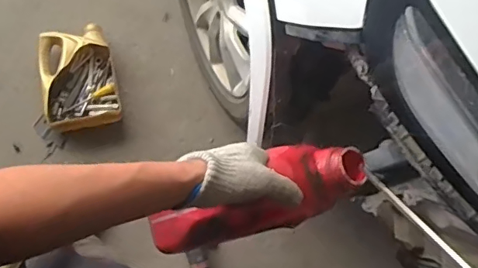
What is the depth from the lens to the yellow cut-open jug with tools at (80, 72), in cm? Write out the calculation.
Opposite edges: (54, 31), (72, 131)
Real span across the line of sight ≈ 29.6 cm
Apparent span = √((72 − 54)² + (131 − 31)²) = 102 px
Focal length ≈ 500 px
Depth = focal length × real span / apparent span = 500 × 29.6 / 102 = 145.1 cm
